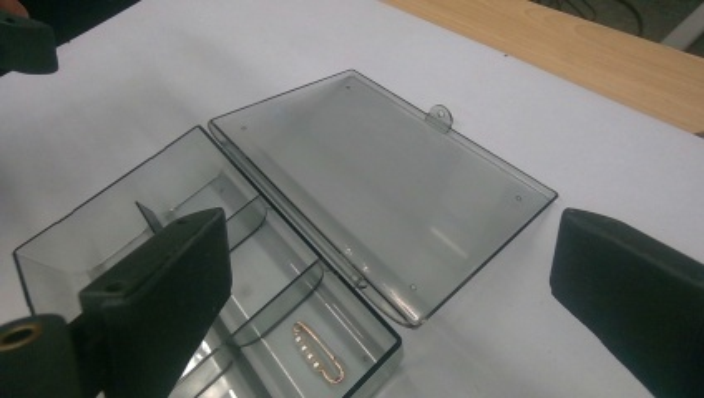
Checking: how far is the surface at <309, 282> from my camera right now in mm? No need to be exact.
194
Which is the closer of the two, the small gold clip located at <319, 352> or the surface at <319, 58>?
small gold clip located at <319, 352>
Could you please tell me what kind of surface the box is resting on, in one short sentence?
The box is resting on a flat white surface.
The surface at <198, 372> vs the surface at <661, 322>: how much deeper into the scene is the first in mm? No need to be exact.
129
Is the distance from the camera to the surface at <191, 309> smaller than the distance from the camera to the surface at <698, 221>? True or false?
true
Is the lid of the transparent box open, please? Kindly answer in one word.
Yes
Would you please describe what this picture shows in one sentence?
The picture shows dark gripper fingers near an open, transparent plastic box with divided compartments, one of which holds a small gold-coloured clip or pin.
